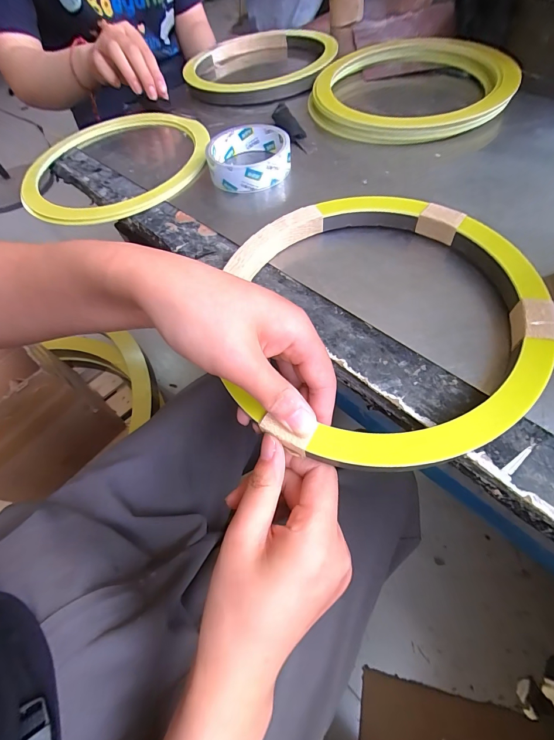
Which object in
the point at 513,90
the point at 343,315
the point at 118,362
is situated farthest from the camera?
the point at 118,362

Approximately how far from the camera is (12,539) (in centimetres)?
29.9

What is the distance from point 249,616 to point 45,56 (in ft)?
2.51

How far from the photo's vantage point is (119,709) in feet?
0.75

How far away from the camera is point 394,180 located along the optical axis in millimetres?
327

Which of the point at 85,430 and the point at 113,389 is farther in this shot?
the point at 113,389

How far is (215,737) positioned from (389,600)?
2.482 feet

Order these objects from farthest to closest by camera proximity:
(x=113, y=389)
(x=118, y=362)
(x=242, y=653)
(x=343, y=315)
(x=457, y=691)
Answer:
(x=113, y=389) → (x=118, y=362) → (x=457, y=691) → (x=343, y=315) → (x=242, y=653)

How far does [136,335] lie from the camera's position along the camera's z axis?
3.450 ft

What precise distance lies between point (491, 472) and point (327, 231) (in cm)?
22.3

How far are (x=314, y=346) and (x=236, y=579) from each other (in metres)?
0.13

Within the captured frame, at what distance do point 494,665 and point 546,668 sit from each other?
4.89 inches

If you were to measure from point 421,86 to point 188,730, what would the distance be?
65.3cm

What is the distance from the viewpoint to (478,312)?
23.5 cm

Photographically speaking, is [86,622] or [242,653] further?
[86,622]

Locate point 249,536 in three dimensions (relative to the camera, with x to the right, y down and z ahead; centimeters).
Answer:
(-1.4, 8.8, 17.4)

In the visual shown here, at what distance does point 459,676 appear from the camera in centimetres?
67.2

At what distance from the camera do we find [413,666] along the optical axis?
0.69m

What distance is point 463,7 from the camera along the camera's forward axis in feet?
1.36

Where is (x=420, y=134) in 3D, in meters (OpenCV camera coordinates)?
(0.154, -0.252, 0.351)

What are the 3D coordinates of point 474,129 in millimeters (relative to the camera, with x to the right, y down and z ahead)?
(214, -261, 356)

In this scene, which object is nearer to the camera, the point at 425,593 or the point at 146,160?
the point at 146,160

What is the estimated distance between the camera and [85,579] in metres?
0.28
